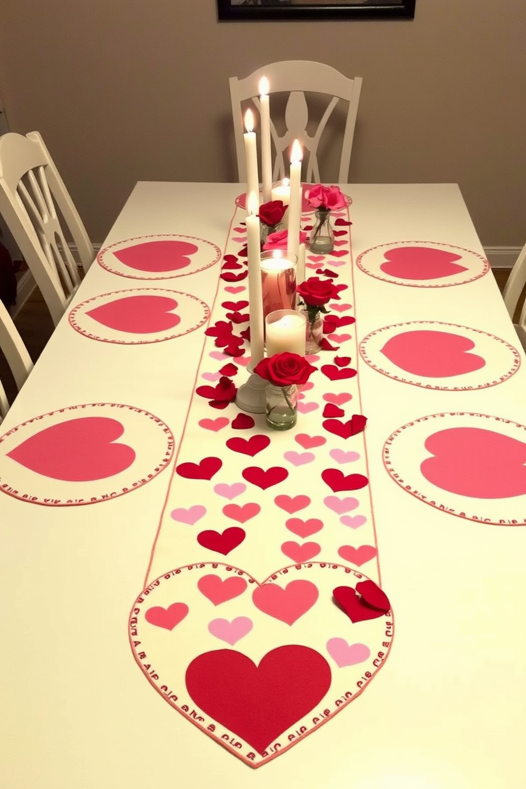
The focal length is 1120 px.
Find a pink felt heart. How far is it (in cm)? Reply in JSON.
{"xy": [77, 449], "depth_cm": 207.4}
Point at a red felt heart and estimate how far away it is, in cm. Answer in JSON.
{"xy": [262, 689], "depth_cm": 165.5}
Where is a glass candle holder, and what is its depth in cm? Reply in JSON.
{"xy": [278, 281], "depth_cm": 222.4}
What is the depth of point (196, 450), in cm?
207.2
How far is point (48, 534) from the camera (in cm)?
189.4
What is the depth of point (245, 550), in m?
1.86
